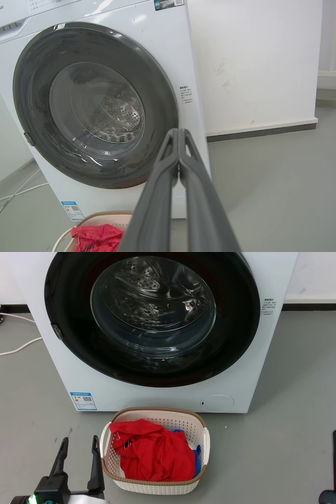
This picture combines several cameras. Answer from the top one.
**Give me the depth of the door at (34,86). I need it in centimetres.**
about 50.2 centimetres

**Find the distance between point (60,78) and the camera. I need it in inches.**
about 20.4 inches

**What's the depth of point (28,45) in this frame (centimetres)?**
about 44.5 centimetres

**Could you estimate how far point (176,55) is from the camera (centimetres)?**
about 42.8 centimetres

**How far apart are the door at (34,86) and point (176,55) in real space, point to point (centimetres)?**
about 40.5 centimetres

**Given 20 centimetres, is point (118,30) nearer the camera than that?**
no

